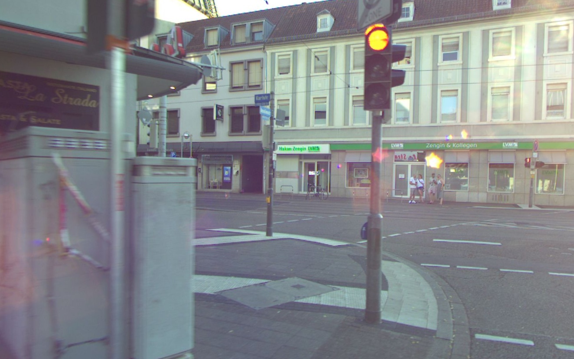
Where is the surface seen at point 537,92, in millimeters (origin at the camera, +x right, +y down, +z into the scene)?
(14859, -4991, 26740)

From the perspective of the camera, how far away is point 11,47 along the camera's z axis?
138 inches

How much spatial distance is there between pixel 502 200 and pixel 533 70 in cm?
767

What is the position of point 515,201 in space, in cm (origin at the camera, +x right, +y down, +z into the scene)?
(1380, 126, 2712)

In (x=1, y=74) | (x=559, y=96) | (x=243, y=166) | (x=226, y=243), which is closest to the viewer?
(x=1, y=74)

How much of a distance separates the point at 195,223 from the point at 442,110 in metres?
20.7

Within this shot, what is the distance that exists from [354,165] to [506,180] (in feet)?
32.3

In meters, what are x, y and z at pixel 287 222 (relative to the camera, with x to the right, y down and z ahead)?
(0.00, 1.32, 13.87)

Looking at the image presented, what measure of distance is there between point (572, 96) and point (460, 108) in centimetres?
588

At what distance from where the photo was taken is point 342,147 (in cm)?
3101

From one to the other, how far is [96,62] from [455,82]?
27803 millimetres

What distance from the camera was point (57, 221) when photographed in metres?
1.99

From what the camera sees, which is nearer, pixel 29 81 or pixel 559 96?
pixel 29 81

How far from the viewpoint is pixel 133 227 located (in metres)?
6.32

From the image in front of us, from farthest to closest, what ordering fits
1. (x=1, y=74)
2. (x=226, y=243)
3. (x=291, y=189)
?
(x=291, y=189)
(x=226, y=243)
(x=1, y=74)

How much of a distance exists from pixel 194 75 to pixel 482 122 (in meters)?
26.7

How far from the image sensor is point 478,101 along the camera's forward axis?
27.9 m

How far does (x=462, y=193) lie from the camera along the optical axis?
92.7 feet

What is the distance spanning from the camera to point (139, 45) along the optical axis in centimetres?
182

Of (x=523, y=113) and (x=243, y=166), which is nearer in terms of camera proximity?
(x=523, y=113)

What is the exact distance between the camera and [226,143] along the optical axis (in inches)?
1290

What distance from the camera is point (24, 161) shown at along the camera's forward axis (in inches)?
208

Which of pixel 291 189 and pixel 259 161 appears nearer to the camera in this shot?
pixel 291 189
